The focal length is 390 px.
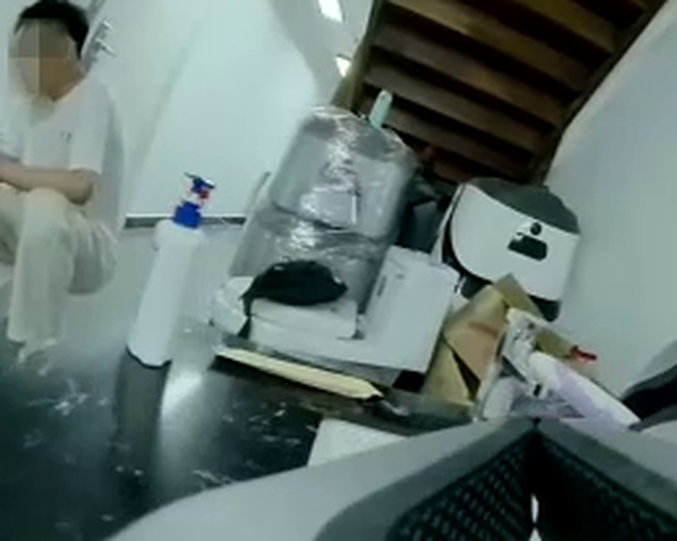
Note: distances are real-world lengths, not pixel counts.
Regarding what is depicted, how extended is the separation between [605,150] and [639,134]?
30.8 cm

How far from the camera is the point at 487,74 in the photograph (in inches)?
76.12

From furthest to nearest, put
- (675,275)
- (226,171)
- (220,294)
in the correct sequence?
(226,171), (220,294), (675,275)

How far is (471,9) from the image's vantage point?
66.41 inches

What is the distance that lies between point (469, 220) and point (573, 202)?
2.720 feet

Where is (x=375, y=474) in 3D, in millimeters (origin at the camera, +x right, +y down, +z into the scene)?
(5, 43, 84)

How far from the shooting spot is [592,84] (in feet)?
5.271

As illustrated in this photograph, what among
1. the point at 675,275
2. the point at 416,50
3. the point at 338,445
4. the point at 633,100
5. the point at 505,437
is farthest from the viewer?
the point at 416,50

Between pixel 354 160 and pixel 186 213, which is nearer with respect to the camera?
pixel 186 213

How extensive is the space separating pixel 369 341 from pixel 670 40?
6.113 feet

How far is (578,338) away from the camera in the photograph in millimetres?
1374

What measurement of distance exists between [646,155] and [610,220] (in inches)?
12.91

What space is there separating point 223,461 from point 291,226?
49.79 inches

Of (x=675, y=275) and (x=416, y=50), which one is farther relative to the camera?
(x=416, y=50)

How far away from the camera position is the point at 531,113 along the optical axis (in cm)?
195.2

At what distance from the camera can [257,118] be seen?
4358mm

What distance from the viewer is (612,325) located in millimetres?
1153

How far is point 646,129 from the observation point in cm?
123.7

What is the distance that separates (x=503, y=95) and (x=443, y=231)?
97.1 centimetres

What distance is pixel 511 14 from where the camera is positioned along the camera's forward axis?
1.609 metres

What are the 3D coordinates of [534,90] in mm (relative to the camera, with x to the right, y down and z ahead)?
(1026, -1034, 1896)

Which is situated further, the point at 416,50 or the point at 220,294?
the point at 416,50

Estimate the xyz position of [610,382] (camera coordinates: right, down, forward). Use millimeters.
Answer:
(847, 409, 1077)
